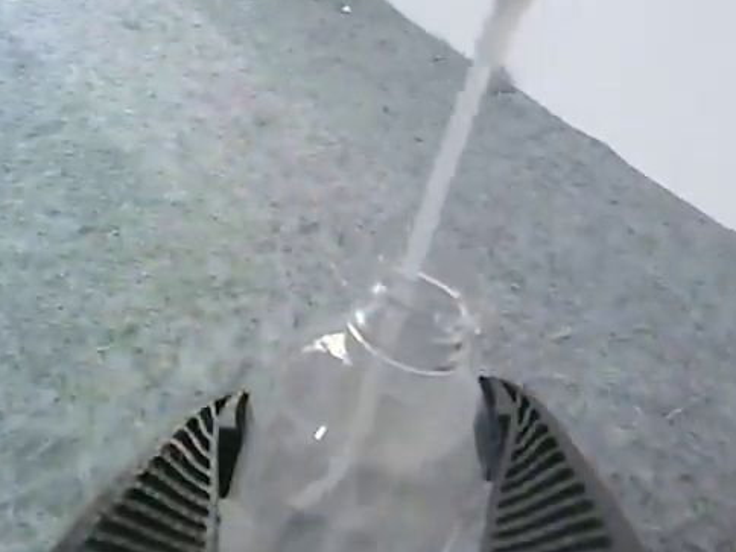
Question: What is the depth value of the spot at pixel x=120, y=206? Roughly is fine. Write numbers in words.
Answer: thirty-eight centimetres

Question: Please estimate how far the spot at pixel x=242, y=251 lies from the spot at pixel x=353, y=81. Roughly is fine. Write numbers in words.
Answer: twenty-two centimetres

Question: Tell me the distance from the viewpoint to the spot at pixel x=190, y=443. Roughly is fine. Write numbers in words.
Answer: eleven centimetres

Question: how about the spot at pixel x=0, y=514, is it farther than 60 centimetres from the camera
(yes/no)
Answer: no

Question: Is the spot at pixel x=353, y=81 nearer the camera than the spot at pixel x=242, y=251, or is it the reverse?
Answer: the spot at pixel x=242, y=251

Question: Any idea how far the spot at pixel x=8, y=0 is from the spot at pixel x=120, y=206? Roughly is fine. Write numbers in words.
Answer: twenty-six centimetres

